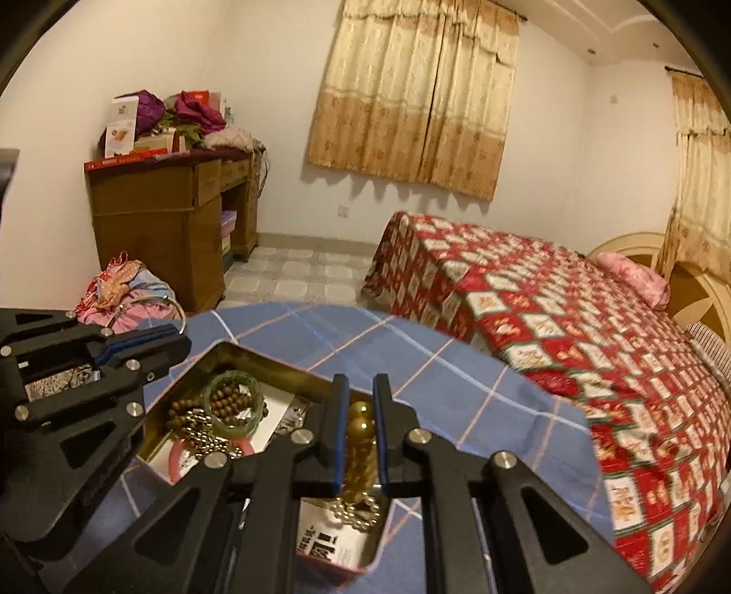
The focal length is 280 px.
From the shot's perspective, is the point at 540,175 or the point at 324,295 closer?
the point at 324,295

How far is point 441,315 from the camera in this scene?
2.440 feet

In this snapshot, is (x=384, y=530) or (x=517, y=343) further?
(x=517, y=343)

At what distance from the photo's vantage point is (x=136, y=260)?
938 mm

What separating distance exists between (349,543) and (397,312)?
1.023 m

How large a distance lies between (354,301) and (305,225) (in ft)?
2.966

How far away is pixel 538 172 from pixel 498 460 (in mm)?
2832

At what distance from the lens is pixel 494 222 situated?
223.9cm

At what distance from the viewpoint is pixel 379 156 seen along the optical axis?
185.2cm

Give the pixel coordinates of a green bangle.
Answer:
(234, 402)

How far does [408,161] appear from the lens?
1.877 meters

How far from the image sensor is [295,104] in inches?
63.46

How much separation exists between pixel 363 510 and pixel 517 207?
2707 mm

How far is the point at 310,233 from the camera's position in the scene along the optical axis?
7.305 ft

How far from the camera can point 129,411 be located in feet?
0.246

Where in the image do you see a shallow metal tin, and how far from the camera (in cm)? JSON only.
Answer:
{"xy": [256, 358], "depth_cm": 26.1}

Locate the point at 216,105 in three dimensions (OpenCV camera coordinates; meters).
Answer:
(-0.900, -1.321, 1.256)

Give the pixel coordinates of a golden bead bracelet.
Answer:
[360, 427]

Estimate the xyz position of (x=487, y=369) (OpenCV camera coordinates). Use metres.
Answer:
(0.177, 0.079, 0.346)

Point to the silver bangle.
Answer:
(177, 307)

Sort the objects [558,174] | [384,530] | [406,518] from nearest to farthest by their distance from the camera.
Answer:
[384,530]
[406,518]
[558,174]
